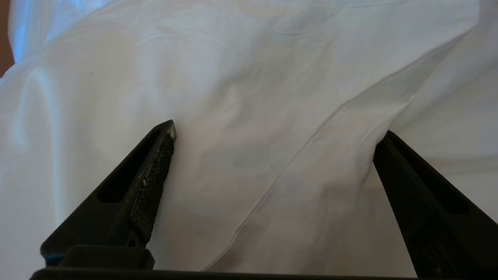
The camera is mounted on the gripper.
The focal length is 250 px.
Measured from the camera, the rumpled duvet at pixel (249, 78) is 12.6 cm away.
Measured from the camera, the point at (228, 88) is 12.7 cm away.
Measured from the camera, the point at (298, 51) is 12.7 cm away.
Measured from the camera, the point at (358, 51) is 12.2 cm away.
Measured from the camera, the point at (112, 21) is 16.5 cm away.
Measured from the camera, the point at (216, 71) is 12.9 cm away.
